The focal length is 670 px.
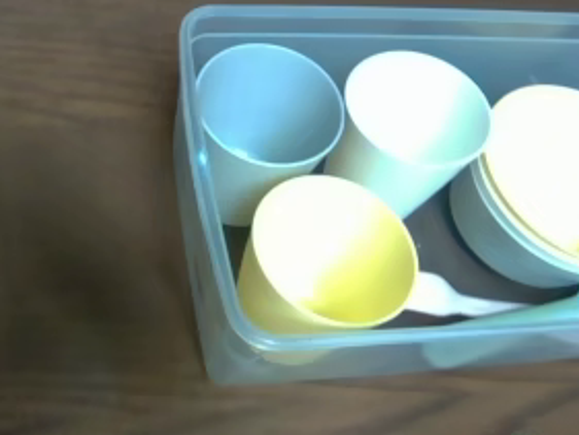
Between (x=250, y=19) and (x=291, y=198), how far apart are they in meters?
0.104

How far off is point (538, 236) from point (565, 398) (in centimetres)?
9.8

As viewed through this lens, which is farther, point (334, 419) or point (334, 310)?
point (334, 419)

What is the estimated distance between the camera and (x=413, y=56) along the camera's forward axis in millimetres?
384

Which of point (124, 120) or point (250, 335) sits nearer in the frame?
point (250, 335)

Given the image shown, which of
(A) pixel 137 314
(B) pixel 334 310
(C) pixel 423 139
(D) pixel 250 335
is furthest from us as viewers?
(C) pixel 423 139

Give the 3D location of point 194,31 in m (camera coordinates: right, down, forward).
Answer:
(-0.050, -0.097, 0.349)

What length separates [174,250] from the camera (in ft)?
1.262

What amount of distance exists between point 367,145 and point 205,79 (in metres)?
0.089

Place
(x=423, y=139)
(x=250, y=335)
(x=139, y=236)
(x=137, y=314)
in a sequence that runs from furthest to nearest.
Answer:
(x=423, y=139) > (x=139, y=236) > (x=137, y=314) > (x=250, y=335)

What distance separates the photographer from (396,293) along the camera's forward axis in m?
0.317

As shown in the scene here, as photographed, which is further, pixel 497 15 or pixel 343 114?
pixel 497 15

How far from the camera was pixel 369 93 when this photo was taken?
15.10 inches

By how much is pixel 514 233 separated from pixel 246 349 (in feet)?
0.620

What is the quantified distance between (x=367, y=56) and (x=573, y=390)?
0.741 feet

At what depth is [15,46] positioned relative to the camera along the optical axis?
0.421m

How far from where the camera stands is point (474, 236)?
42.7 cm

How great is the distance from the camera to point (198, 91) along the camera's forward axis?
0.348 m

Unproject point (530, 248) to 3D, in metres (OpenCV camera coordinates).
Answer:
(0.128, 0.017, 0.396)

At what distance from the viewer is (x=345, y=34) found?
387 millimetres

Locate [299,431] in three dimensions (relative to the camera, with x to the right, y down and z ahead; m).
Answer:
(0.004, 0.112, 0.355)

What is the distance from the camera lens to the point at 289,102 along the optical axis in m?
0.376

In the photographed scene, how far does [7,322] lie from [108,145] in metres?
0.130
